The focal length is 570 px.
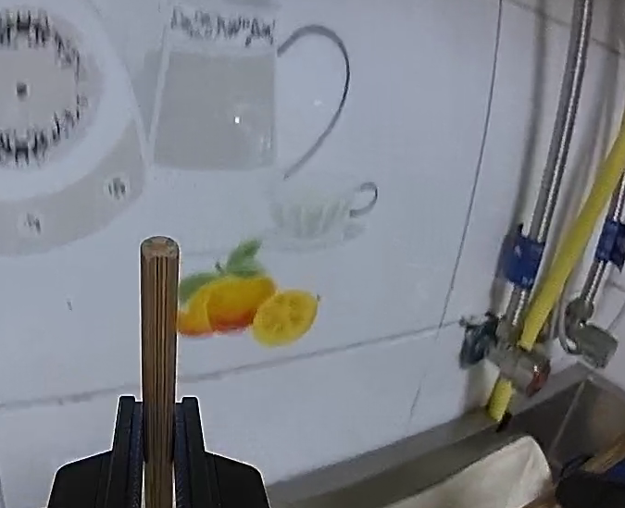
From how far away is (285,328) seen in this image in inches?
13.72

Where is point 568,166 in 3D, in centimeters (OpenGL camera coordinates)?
(23.6, 7.8, -47.8)

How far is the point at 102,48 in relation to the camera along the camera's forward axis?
22.4cm

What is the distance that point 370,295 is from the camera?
0.382 metres

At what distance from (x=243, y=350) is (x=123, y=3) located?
0.206 meters

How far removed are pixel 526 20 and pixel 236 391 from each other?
0.337 meters

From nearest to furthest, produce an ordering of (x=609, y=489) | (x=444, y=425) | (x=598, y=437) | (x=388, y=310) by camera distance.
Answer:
(x=609, y=489), (x=388, y=310), (x=444, y=425), (x=598, y=437)

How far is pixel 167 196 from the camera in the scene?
0.269 meters

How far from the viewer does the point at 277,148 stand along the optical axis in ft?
0.973

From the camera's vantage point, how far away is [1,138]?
0.694 feet

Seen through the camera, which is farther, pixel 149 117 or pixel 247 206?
pixel 247 206

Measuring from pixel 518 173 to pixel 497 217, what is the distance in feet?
0.130

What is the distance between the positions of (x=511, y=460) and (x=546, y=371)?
180 mm

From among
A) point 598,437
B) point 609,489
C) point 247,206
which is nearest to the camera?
point 609,489

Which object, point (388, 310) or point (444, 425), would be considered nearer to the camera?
point (388, 310)

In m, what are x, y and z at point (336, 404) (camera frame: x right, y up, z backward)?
(0.020, -0.109, -0.408)

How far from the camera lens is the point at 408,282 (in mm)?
401

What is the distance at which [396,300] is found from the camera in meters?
0.401

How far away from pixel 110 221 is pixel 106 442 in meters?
0.137

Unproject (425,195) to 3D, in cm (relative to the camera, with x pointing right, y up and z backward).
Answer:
(7.7, 3.9, -37.8)

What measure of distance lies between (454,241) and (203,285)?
0.661 ft

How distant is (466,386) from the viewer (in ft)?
1.682

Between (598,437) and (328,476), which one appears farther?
(598,437)
